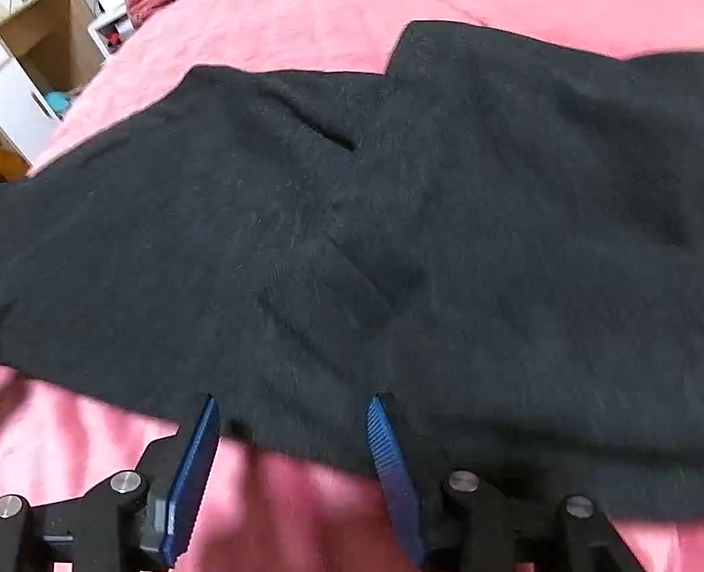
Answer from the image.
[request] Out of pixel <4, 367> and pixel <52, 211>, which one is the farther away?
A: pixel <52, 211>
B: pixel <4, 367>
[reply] A
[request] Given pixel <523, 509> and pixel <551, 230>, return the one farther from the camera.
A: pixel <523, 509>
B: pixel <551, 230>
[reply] B
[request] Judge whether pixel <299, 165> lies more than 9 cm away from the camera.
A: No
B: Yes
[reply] B
